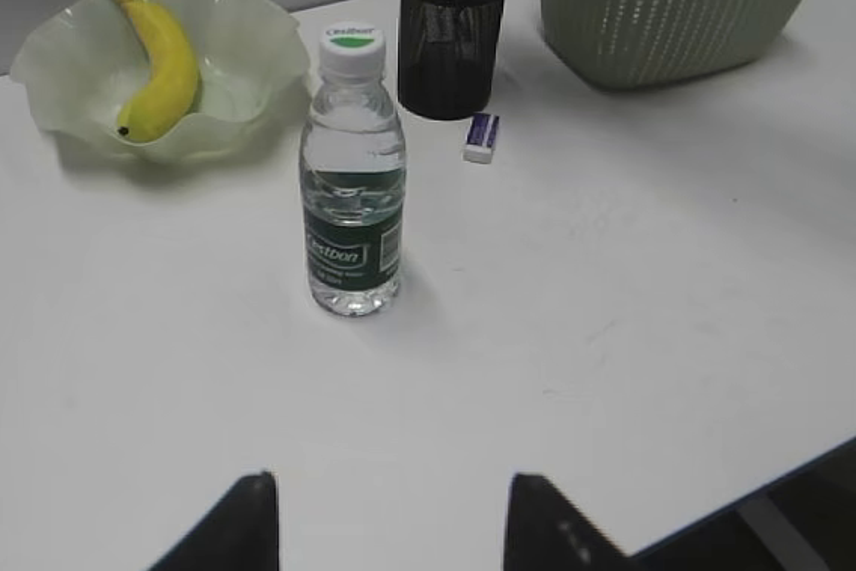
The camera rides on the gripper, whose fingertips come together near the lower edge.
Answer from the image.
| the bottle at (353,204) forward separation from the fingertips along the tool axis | 11.0 inches |
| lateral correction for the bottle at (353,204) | left |
